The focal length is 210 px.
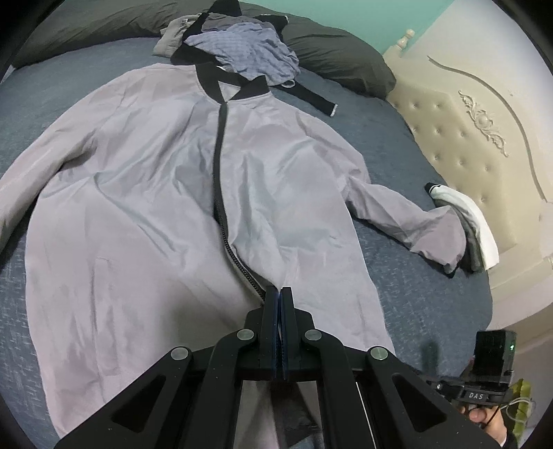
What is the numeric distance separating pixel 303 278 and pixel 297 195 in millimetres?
93

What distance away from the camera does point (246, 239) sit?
181 mm

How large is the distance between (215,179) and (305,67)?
783mm

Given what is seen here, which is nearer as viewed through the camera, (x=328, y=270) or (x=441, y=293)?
(x=328, y=270)

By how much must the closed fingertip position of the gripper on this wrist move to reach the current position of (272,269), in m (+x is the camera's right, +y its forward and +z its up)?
(-0.005, 0.037, 0.008)

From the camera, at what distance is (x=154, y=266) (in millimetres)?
154

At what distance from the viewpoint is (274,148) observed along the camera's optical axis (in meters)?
0.266

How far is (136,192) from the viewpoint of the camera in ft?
0.602

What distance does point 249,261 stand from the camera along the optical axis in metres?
0.169

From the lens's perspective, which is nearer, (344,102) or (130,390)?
(130,390)

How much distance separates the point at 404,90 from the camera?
81.3 cm

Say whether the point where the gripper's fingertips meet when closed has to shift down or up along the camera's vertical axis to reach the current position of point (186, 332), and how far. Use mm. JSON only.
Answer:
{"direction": "down", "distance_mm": 44}

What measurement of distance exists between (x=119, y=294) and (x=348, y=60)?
1041 millimetres

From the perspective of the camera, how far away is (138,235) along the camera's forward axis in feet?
0.504

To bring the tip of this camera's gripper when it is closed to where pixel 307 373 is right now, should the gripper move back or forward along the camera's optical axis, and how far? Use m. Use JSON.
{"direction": "back", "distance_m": 0.068}

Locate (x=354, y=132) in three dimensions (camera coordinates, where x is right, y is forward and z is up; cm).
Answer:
(21.9, 54.8, 30.0)

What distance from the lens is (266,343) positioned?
0.074 metres

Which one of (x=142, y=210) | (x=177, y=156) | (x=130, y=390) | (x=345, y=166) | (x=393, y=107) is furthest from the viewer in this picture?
(x=393, y=107)

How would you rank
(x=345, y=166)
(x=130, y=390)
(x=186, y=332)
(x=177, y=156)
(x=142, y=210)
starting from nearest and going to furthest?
1. (x=130, y=390)
2. (x=186, y=332)
3. (x=142, y=210)
4. (x=177, y=156)
5. (x=345, y=166)

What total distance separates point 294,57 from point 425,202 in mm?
628

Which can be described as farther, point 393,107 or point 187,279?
point 393,107

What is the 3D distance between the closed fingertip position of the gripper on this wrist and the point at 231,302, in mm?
57

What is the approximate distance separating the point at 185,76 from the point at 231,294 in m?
0.389

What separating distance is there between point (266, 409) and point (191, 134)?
33.4 cm

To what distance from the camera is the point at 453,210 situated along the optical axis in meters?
0.387

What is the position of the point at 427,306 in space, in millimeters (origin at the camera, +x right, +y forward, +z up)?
(300, 342, -145)

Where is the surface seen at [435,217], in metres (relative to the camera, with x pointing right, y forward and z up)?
(0.334, 0.369, 0.039)
